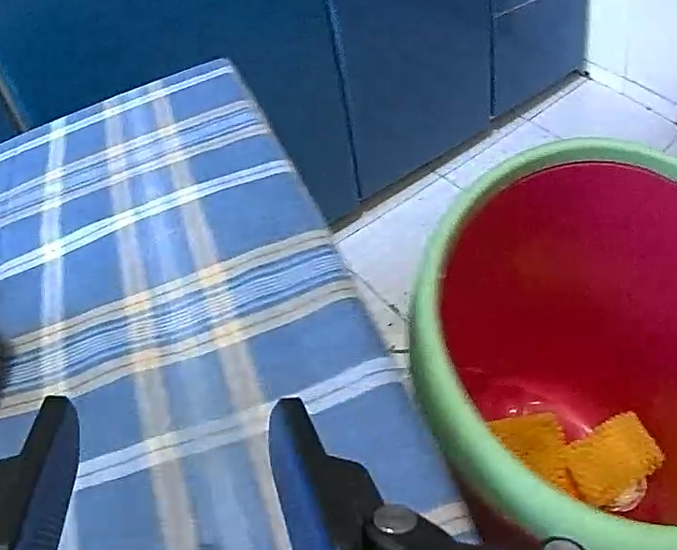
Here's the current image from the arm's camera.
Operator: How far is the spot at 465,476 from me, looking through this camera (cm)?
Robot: ~22.4 centimetres
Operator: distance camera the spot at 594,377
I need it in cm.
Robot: ~44.6 centimetres
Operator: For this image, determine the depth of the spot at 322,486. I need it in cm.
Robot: ~9.2 centimetres
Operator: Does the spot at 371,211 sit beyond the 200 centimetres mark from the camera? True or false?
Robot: false
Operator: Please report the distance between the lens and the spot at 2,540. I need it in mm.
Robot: ~65 millimetres
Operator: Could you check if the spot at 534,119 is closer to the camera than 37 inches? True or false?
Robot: false
